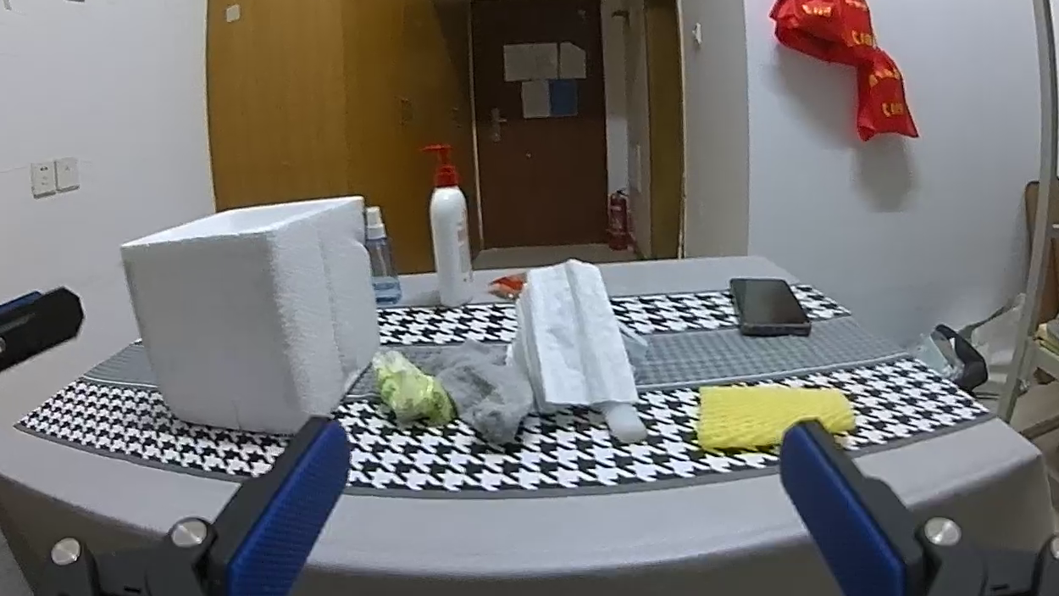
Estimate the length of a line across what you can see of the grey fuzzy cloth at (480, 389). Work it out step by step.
True size ≈ 5.7 cm
Opposite edges: (456, 408), (513, 365)
Size in the image = √((513 - 456)² + (408 - 365)²) = 71 px
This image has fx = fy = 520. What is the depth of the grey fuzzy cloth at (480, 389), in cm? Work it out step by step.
Distance = focal length × true size / size in the image = 520 × 5.7 / 71 = 41.7 cm
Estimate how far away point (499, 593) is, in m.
0.235
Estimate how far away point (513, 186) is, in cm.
417.5
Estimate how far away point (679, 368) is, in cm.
45.6
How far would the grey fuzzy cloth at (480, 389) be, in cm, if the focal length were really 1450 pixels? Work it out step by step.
Distance = focal length × true size / size in the image = 1450 × 5.7 / 71 = 116.4 cm
